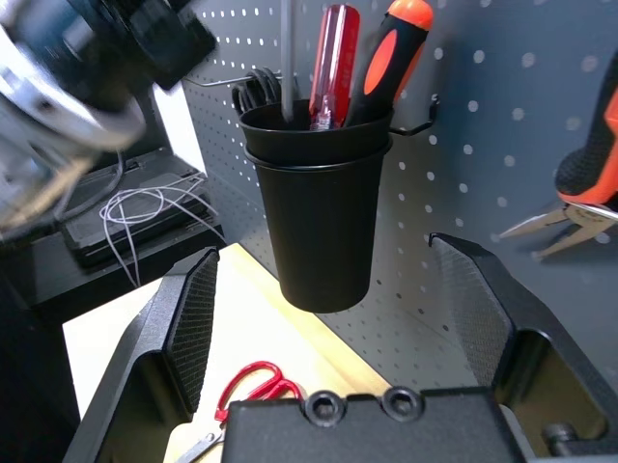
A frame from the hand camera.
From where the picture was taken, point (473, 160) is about 8.0 in away.
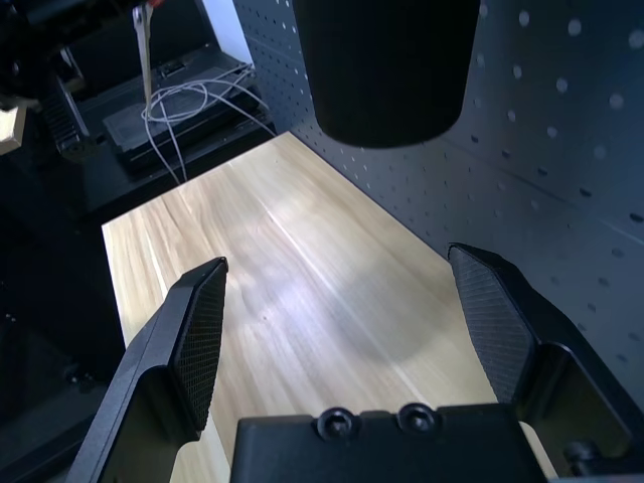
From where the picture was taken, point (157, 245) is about 16.9 in away.
